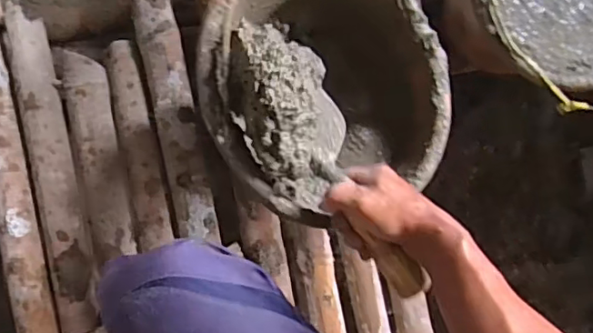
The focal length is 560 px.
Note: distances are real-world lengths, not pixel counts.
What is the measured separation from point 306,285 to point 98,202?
0.295 m

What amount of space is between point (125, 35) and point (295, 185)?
368 millimetres

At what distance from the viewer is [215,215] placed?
76.6 centimetres

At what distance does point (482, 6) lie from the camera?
2.196 ft

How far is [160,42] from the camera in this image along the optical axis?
2.439ft

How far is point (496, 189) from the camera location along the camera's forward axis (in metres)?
2.576

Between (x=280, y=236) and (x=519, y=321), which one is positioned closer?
(x=519, y=321)

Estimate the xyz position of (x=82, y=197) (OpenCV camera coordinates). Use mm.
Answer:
(-282, 41, 743)

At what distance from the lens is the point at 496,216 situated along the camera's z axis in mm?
2558

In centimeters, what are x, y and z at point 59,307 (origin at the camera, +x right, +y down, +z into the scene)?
(-30.5, 18.1, 72.5)

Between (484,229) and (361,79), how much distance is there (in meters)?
2.146

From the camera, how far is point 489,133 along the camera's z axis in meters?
2.508

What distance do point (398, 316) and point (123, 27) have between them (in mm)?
563

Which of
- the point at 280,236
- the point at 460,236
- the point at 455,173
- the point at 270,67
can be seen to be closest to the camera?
the point at 460,236

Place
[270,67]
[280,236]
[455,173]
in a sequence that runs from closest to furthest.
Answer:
[270,67], [280,236], [455,173]

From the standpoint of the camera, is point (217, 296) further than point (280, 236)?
No

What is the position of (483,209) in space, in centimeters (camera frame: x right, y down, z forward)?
(86.9, 20.1, 262.0)

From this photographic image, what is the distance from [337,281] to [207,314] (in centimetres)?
35.3

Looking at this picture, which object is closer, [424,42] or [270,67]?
[270,67]

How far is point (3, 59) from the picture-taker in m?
0.728

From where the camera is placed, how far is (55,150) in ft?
2.383

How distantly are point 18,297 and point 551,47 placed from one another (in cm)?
73.9

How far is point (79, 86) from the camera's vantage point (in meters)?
0.735
